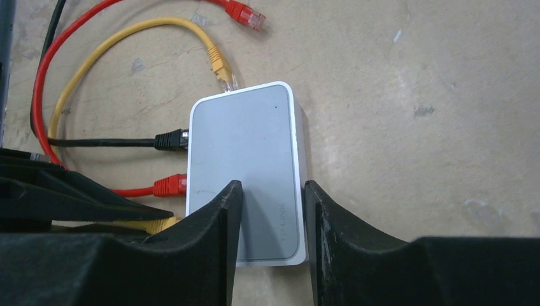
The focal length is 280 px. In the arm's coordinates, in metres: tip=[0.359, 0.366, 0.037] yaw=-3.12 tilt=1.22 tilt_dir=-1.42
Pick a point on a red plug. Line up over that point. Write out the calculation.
Red plug: pixel (250, 18)
Where the gripper would land: (271, 205)
Offset right in the image: about -0.014 m
Offset up in the image: about 0.133 m
Image right, in the arm's axes = (cos(yaw), sin(yaw)) = (cos(-3.12), sin(-3.12)) = (-1.000, -0.022)
Image up, in the arm's axes = (-sin(yaw), cos(yaw)) = (0.022, -1.000)
Move = offset right * image right + offset up * image up = -0.014 * (-1.000, -0.022) + 0.133 * (0.022, -1.000) = (0.017, -0.133) m
Target = tip + move = (0.359, 0.366) + (0.017, -0.133) = (0.376, 0.233) m
Distance to move = sqrt(0.017^2 + (-0.133)^2) = 0.134 m
Lined up before the move (within 0.02 m)? 0.134 >= 0.02, so no
